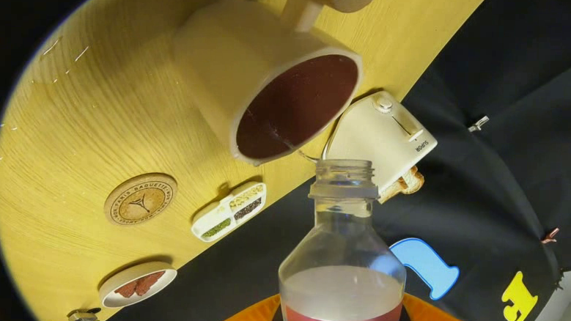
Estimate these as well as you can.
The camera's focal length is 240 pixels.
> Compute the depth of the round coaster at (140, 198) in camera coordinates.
Depth: 21.4 centimeters.
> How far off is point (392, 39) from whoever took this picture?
29.4 centimeters.
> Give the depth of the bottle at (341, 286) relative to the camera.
Approximately 8.4 centimeters.
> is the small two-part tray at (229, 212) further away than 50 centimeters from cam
No
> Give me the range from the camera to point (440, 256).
63.0 centimeters.
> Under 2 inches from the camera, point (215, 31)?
No
